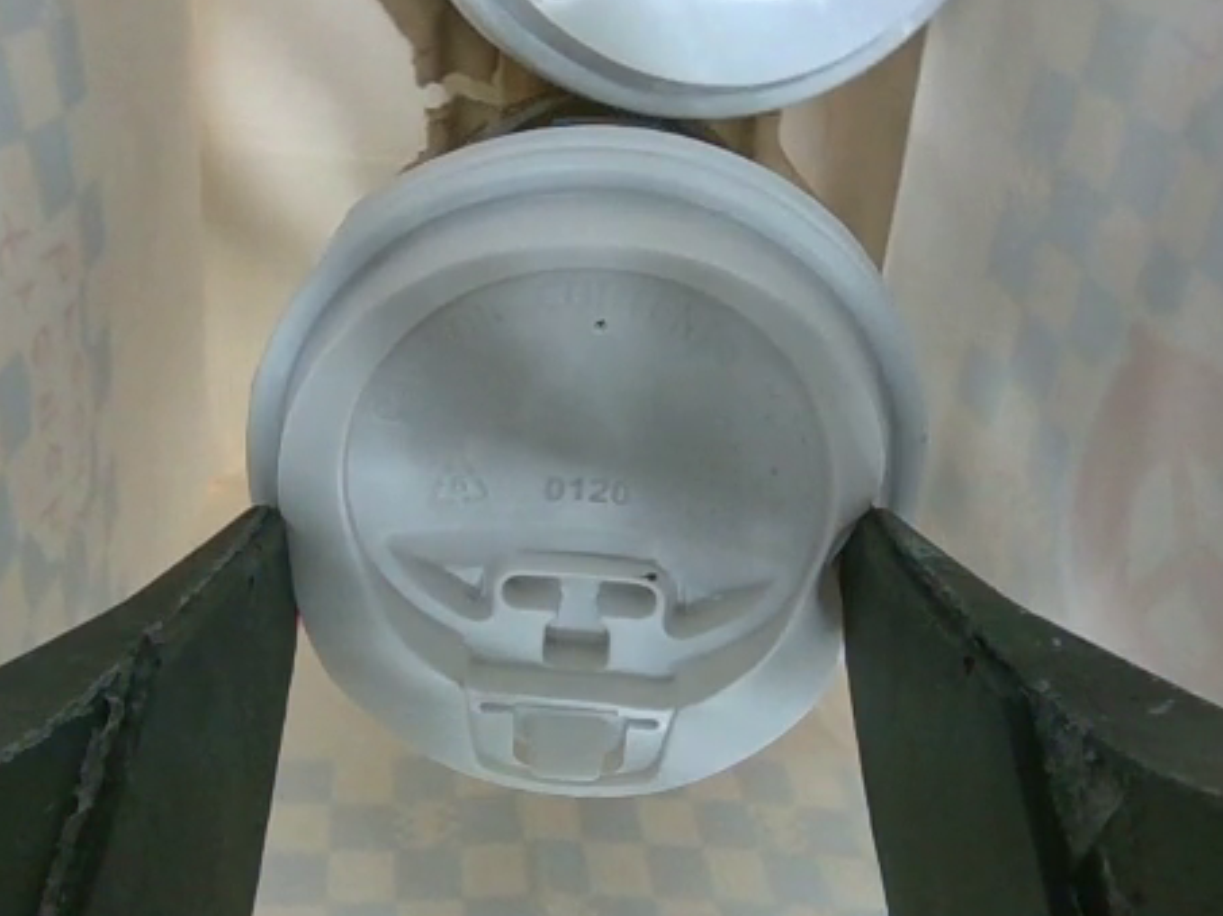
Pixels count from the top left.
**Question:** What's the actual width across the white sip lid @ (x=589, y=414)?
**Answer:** Approximately 7.1 cm.

